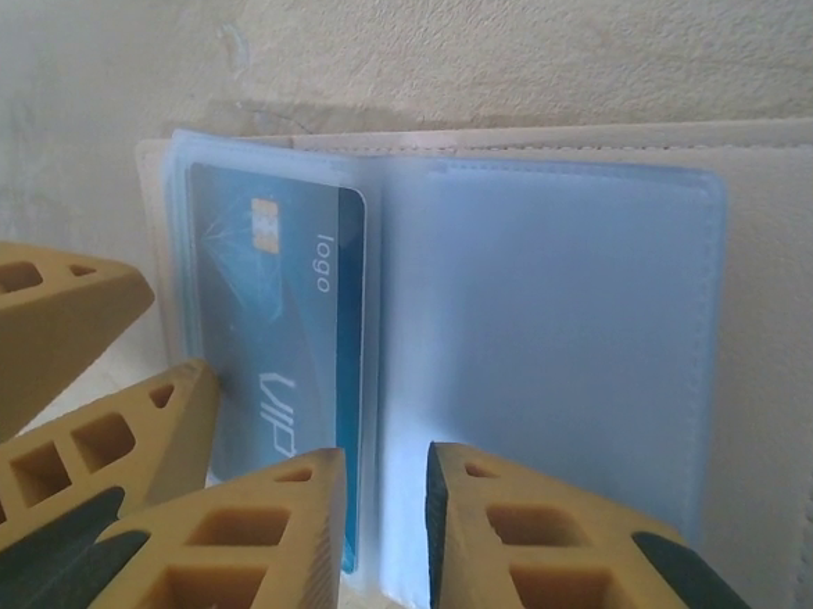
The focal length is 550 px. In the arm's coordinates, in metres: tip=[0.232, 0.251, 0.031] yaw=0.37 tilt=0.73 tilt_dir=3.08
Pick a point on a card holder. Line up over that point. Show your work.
Card holder: pixel (765, 361)
Spot straight below the gripper: (434, 441)
Offset right in the image ≈ 0.050 m
Offset up in the image ≈ 0.026 m
Image right, in the arm's axes = (cos(yaw), sin(yaw)) = (cos(0.37), sin(0.37)) = (0.932, 0.362)
Image up, in the arm's axes = (-sin(yaw), cos(yaw)) = (-0.362, 0.932)
Move = offset right × image right + offset up × image up = 0.050 × (0.932, 0.362) + 0.026 × (-0.362, 0.932) = (0.037, 0.042) m
Target = tip + move = (0.232, 0.251) + (0.037, 0.042) = (0.269, 0.293) m
Length of the move = √(0.037² + 0.042²) = 0.056 m
Lined up before moving (within 0.02 m)? 0.056 ≥ 0.02, so no
